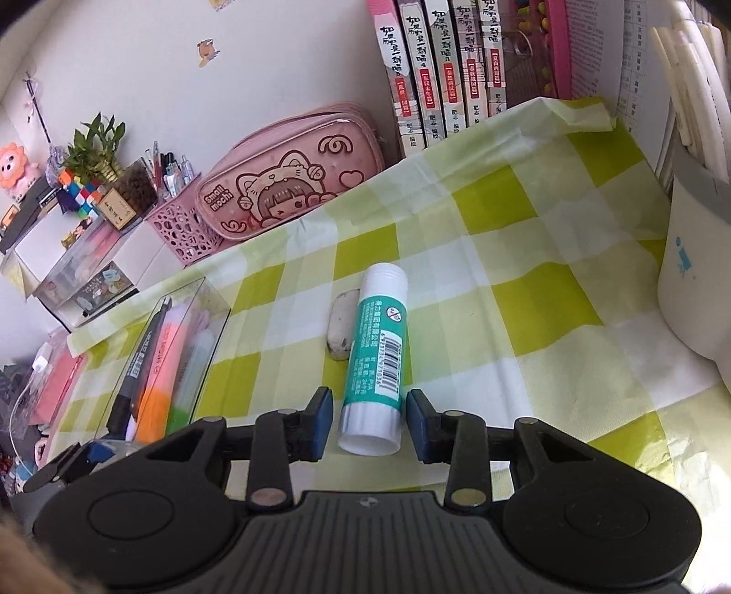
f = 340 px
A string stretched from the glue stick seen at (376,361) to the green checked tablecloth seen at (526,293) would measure ten centimetres.
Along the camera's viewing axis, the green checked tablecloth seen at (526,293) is nineteen centimetres out.
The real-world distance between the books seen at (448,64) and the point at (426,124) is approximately five centimetres.
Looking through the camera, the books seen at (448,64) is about nineteen centimetres away.
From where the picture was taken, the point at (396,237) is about twenty-eight centimetres away.
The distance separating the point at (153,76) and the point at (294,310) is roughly thirty-nine centimetres.
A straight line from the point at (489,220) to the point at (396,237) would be eight centimetres long.
